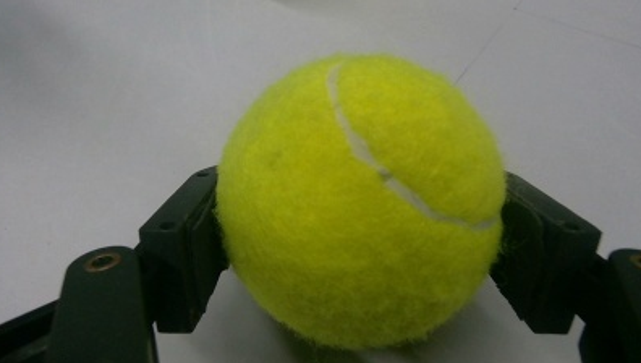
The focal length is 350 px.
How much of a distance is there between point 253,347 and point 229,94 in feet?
0.35

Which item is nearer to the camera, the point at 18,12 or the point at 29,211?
the point at 29,211

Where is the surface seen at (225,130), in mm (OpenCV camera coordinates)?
(-39, -21, 147)

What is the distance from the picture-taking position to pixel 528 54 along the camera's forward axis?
0.544 ft

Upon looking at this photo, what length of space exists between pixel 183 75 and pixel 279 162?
134 millimetres

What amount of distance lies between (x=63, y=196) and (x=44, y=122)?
0.05 m

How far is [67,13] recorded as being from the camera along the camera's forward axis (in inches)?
7.90

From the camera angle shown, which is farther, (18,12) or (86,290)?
(18,12)

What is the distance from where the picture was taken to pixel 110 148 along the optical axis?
14.4cm

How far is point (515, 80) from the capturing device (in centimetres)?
15.6

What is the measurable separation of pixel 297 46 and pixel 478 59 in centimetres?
8.8

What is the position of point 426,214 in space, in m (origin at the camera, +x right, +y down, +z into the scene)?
(0.016, 0.005, 0.054)

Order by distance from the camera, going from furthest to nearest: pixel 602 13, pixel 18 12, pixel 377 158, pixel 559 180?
pixel 18 12 > pixel 602 13 > pixel 559 180 > pixel 377 158

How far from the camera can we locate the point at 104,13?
199 mm

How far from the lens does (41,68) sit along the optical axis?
174mm

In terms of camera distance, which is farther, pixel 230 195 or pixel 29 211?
pixel 29 211

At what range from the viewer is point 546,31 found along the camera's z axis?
17.4cm

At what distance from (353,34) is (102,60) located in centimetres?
12.7

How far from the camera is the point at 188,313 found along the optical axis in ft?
0.23

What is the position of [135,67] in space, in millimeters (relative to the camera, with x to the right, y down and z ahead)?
(-91, -56, 172)

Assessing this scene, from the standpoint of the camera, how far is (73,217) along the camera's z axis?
0.415 ft

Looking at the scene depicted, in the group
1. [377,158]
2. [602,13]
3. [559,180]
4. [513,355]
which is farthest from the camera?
[602,13]

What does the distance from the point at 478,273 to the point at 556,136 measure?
0.343ft
